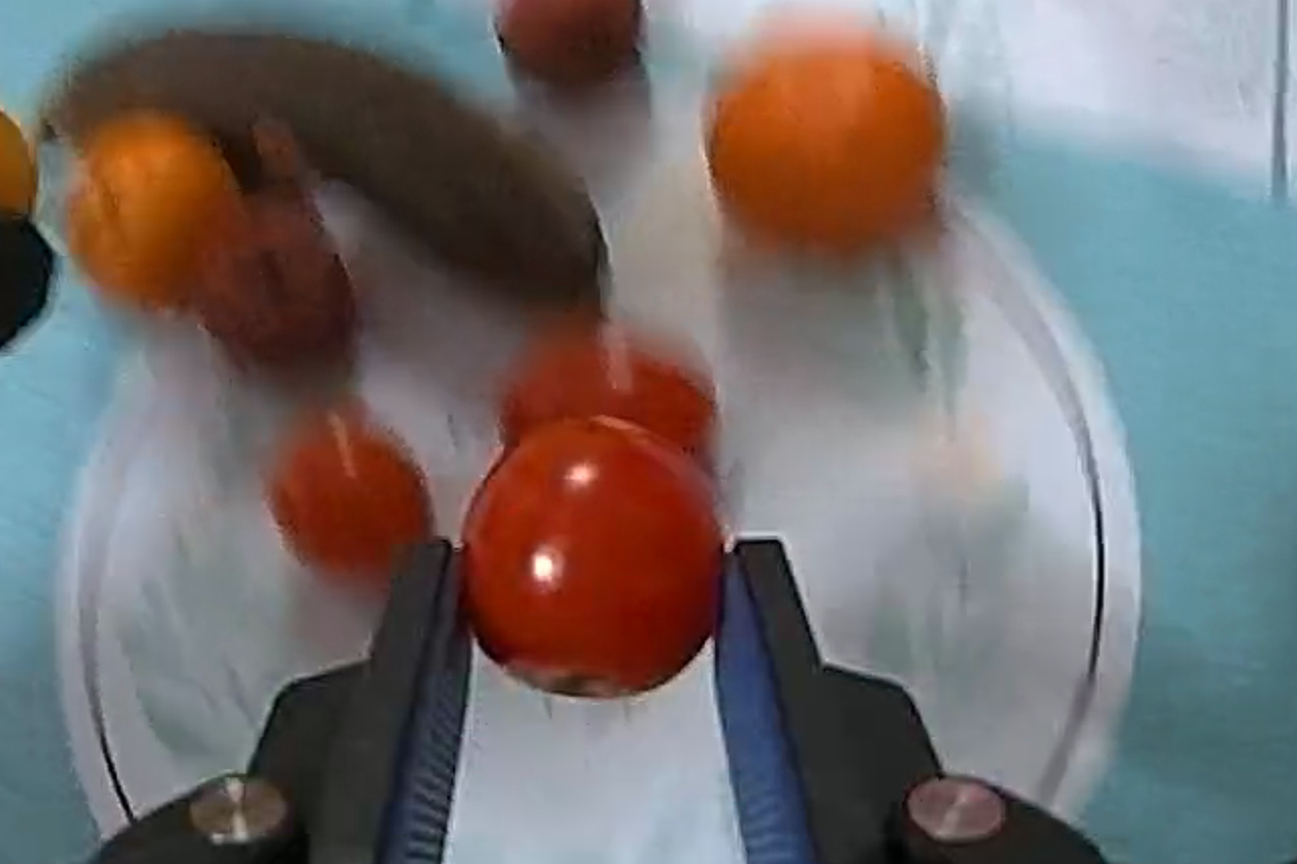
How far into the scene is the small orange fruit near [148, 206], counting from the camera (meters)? Approx. 0.233 m
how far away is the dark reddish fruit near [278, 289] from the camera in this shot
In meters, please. Approx. 0.225 m
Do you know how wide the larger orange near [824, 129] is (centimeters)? Approx. 4.4 cm
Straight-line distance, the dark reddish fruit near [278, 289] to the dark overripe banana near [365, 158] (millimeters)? Approx. 31 mm
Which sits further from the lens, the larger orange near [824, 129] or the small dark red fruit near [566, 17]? The small dark red fruit
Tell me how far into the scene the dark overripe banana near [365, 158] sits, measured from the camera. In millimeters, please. Approx. 235 mm
